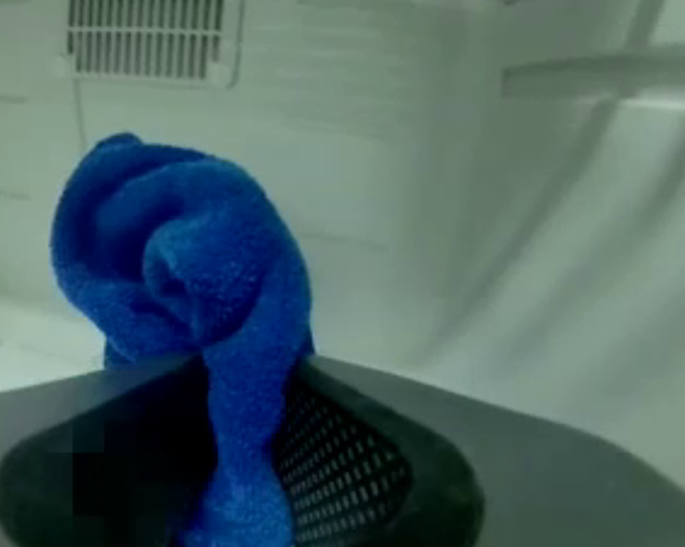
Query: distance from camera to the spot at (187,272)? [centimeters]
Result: Maybe 8.4 cm.
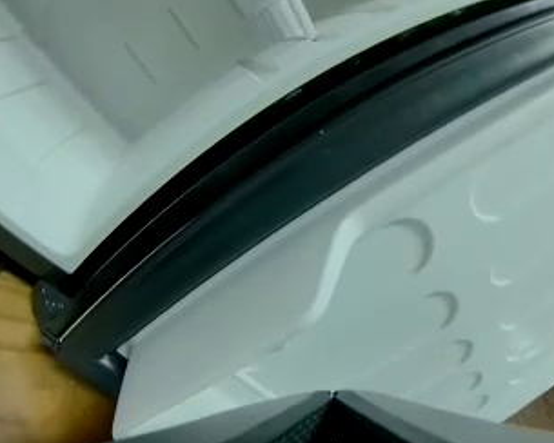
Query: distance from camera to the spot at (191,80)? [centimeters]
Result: Maybe 30.5 cm.
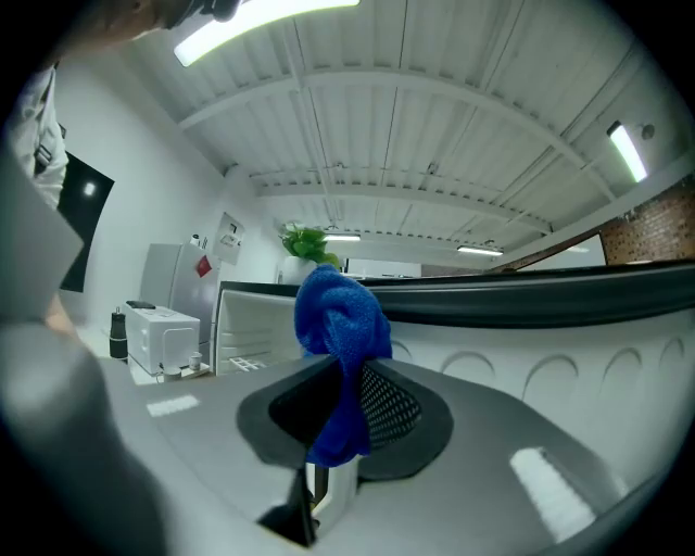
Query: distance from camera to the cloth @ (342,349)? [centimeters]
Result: Maybe 9.5 cm.
